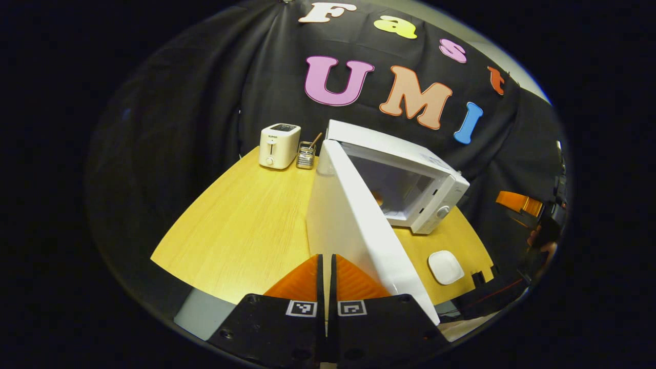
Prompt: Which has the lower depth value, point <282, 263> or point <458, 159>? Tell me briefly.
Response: Should be point <282, 263>.

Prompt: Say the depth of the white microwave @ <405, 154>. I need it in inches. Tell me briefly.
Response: I'd estimate 13.9 in.

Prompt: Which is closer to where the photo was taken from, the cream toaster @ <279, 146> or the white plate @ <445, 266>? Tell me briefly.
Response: The white plate is closest.

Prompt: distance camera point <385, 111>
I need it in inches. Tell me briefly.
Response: Somewhere near 25.9 in.

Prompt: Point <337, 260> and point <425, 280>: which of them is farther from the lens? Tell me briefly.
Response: Point <425, 280> sits farther back.

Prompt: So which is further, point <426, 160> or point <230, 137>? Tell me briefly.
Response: The farther one is point <230, 137>.

